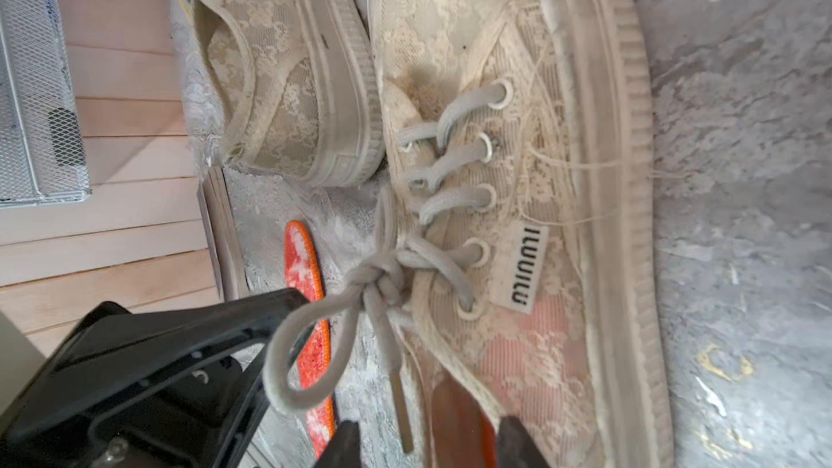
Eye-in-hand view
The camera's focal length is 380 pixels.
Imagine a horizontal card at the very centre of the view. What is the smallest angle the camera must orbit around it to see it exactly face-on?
About 51°.
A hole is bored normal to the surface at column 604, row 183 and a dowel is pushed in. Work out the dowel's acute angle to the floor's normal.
About 76°.
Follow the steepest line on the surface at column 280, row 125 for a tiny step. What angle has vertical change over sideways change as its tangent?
About 71°.
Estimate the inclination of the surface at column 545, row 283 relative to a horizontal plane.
About 50°.
